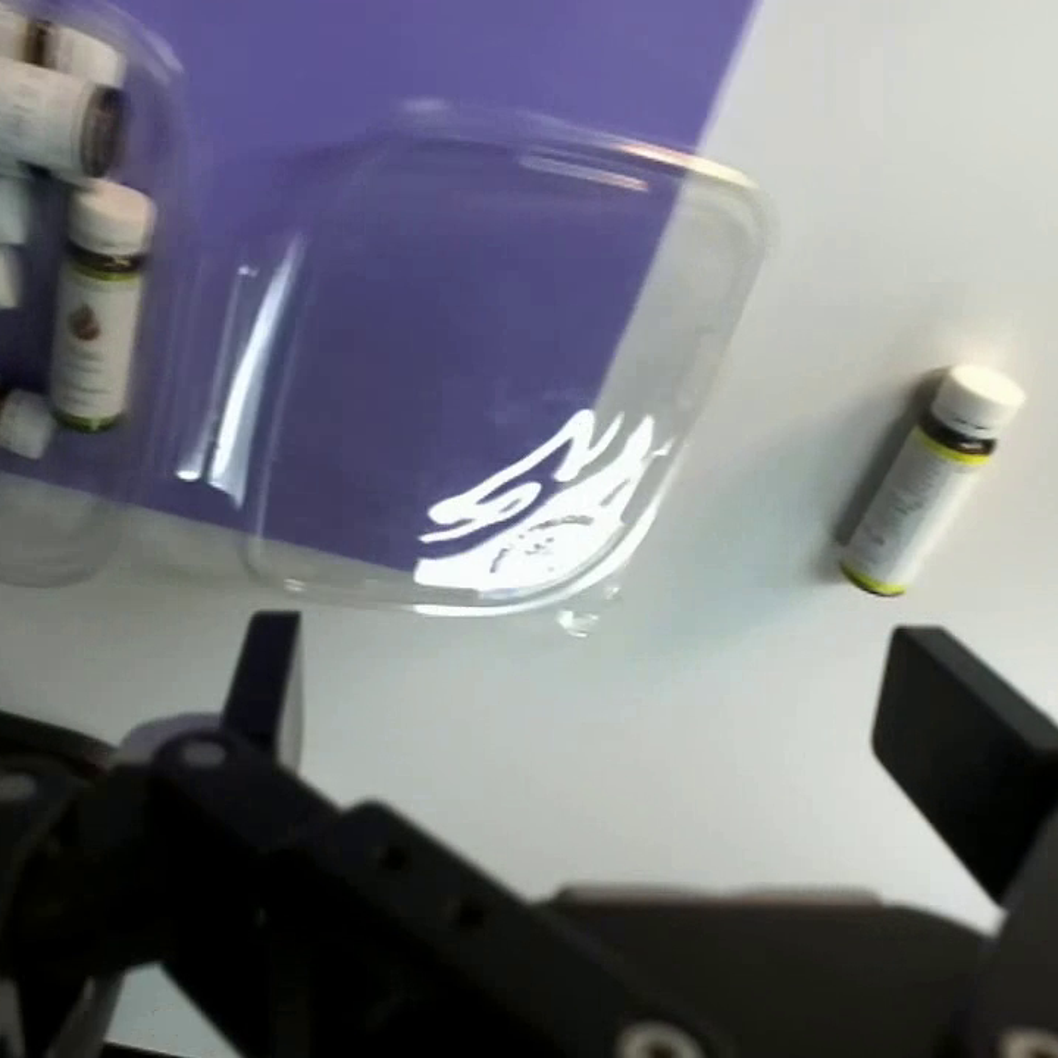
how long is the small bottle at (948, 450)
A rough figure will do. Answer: around 8 centimeters
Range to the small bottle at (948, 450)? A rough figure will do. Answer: It's about 34 centimeters away.
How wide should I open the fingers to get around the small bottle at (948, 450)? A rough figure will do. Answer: The small bottle at (948, 450): about 3 centimeters.
